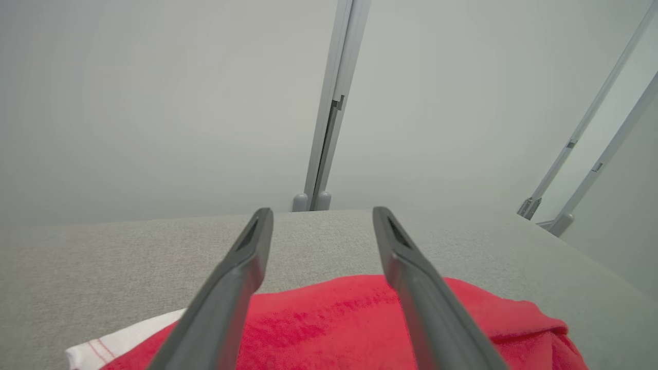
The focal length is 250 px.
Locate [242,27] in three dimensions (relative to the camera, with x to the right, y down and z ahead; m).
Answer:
(-0.163, -0.316, 0.456)

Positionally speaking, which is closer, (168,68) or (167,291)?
(167,291)

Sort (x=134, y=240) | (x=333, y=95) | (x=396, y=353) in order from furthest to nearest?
(x=333, y=95) → (x=134, y=240) → (x=396, y=353)

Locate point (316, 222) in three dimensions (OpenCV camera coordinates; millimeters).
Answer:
(-20, 38, 378)

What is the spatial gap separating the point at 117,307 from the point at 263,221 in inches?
7.79

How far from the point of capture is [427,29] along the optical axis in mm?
584

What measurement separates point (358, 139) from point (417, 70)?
0.735ft

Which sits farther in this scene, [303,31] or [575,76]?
[575,76]

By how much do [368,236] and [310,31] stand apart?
427mm

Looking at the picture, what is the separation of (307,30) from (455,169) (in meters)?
0.651

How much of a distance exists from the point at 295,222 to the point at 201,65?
1.174ft

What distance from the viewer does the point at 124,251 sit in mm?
250

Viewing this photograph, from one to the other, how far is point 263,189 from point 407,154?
43.4 centimetres

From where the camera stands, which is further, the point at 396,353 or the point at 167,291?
the point at 167,291

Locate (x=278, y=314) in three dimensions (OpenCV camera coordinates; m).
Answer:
(-0.040, 0.090, 0.192)

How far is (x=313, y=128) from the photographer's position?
2.005 ft

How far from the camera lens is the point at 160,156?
51.9cm

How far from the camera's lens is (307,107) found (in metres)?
0.578

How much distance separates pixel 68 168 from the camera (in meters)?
0.466

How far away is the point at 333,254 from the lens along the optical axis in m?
0.312

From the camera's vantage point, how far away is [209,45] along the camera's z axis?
453mm

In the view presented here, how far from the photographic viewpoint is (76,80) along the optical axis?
0.406 metres

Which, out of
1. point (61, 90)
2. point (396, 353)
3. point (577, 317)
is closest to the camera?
point (396, 353)
